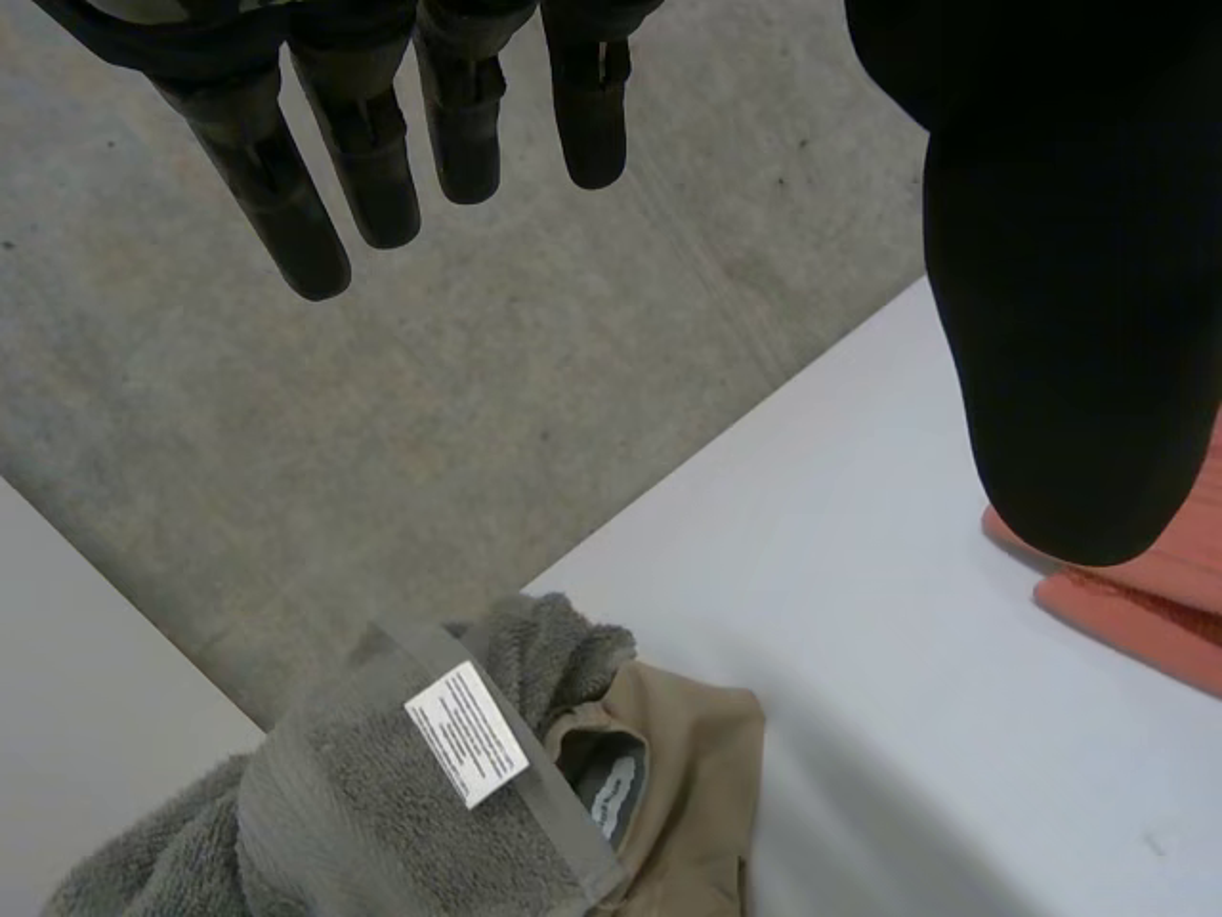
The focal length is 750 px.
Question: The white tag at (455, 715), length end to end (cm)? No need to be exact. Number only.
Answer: 4

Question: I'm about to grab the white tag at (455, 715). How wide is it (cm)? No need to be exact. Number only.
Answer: 3

